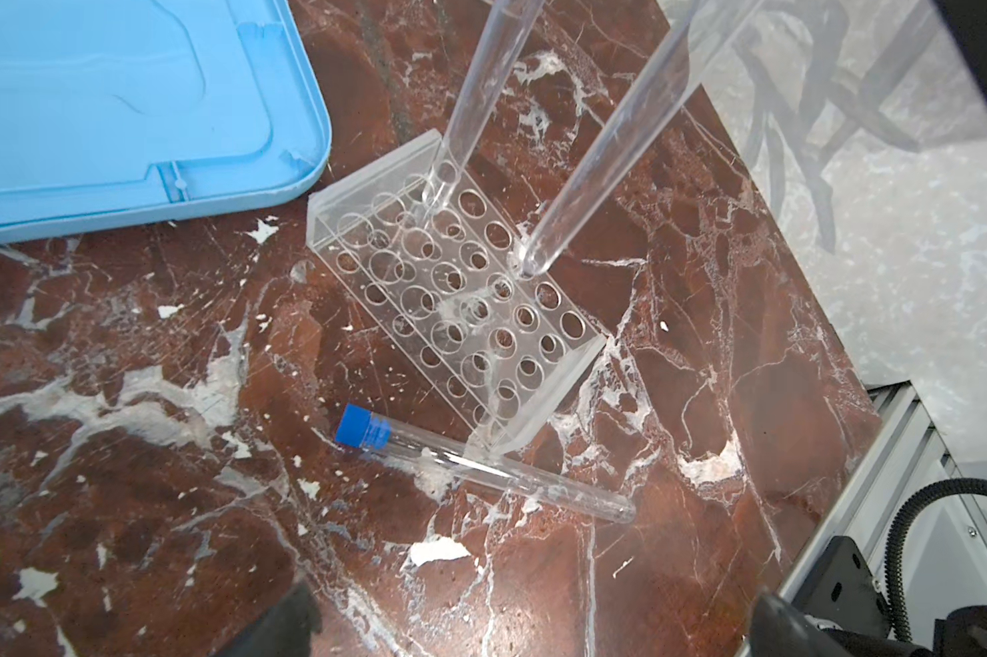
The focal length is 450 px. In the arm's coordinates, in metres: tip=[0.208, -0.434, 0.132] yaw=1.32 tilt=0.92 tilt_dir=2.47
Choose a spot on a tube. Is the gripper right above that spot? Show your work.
Tube: at (368, 431)
Going straight down, the gripper lands at: (391, 581)
Offset right in the image ≈ -0.018 m
Offset up in the image ≈ 0.057 m
Image right, in the arm's axes = (cos(yaw), sin(yaw)) = (cos(1.32), sin(1.32)) = (0.248, 0.969)
Image up, in the arm's axes = (-sin(yaw), cos(yaw)) = (-0.969, 0.248)
Move = offset right × image right + offset up × image up = -0.018 × (0.248, 0.969) + 0.057 × (-0.969, 0.248) = (-0.060, -0.003) m
New position = tip + move = (0.208, -0.434) + (-0.060, -0.003) = (0.148, -0.437) m
Distance to move = √((-0.060)² + (-0.003)²) = 0.060 m
Lined up (within 0.02 m)? 0.060 ≥ 0.02, so no
